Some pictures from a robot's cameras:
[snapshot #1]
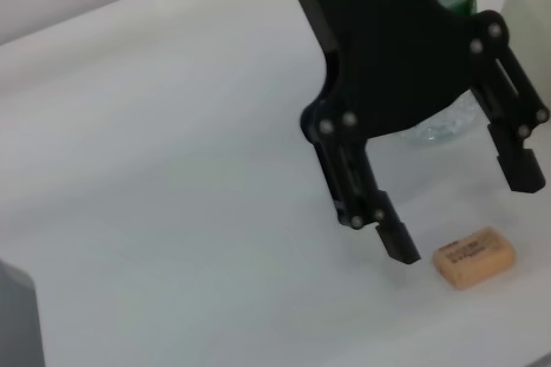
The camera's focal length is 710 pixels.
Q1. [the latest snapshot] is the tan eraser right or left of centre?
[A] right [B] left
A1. A

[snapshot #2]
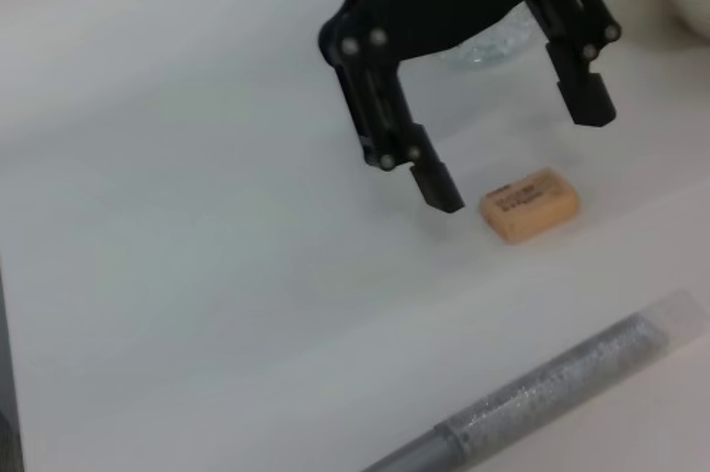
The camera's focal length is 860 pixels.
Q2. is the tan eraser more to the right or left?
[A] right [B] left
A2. A

